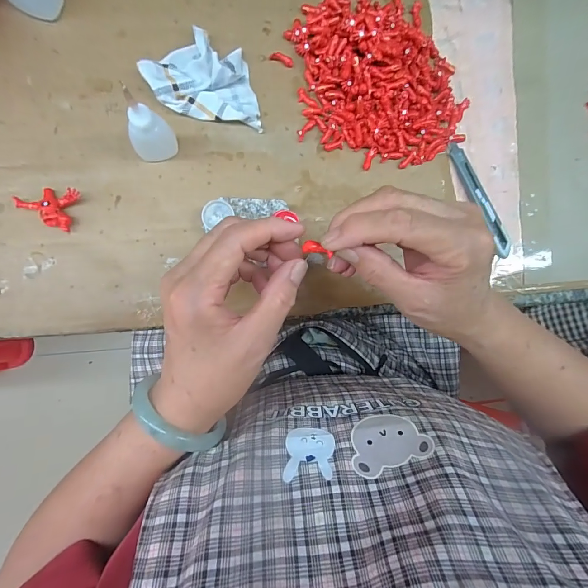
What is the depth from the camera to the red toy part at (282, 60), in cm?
31.3
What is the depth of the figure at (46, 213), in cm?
27.9
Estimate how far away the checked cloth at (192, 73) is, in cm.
29.7
